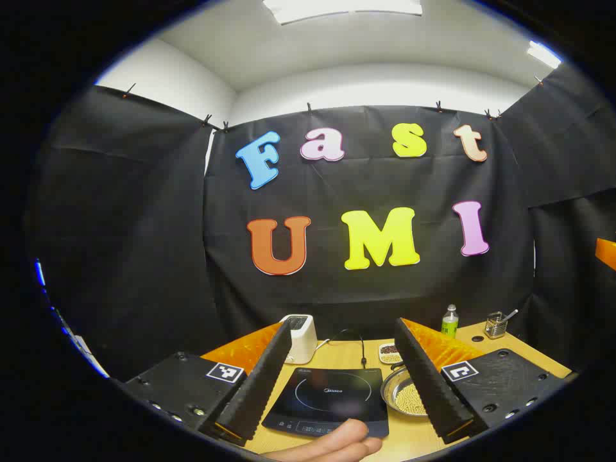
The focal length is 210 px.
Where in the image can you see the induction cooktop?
(330,401)

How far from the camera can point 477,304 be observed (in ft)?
2.163

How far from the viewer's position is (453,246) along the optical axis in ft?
2.510

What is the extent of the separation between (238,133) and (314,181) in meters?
0.657

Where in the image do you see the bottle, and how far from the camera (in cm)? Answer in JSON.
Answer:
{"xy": [449, 321], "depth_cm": 51.2}

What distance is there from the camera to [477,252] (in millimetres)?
720

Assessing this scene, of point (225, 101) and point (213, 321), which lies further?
point (225, 101)

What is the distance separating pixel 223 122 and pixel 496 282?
1.979 m

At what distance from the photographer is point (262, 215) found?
3.292ft

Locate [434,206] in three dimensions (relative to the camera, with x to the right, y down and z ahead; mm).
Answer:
(587, -137, 822)

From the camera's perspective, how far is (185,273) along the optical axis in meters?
0.848

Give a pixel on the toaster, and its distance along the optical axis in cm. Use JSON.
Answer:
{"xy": [300, 336], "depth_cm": 59.8}

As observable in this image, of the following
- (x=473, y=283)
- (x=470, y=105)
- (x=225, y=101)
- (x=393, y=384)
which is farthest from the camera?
(x=225, y=101)

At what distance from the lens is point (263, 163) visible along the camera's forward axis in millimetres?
1038

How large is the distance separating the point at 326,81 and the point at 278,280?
169.0cm

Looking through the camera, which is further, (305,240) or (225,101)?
(225,101)

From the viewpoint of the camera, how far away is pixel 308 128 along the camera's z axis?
102.5 cm

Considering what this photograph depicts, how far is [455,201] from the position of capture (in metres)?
0.796

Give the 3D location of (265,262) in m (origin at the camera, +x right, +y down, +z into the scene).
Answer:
(-0.207, 0.171, 0.969)

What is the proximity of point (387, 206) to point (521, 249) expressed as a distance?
0.793 meters

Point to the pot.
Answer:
(405, 393)

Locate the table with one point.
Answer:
(518, 346)
